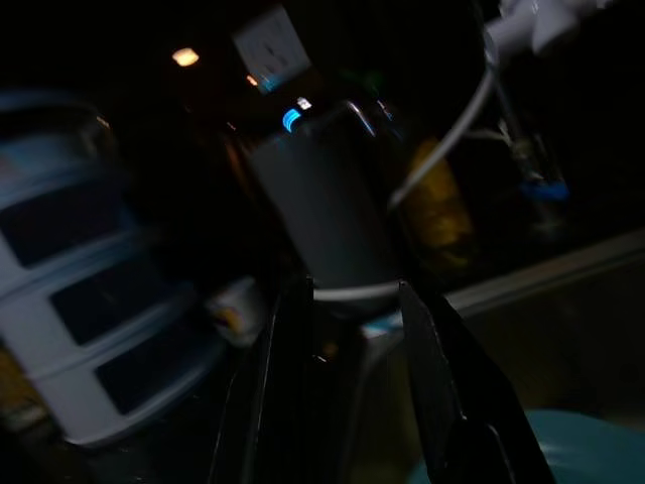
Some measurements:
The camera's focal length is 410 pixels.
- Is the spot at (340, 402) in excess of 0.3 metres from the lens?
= yes
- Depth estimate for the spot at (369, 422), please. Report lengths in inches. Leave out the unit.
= 15.6
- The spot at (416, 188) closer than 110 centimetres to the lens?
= yes
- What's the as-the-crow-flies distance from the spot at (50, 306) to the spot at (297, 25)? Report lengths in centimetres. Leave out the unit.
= 45.6
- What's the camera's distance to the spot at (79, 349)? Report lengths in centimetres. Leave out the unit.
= 47.3
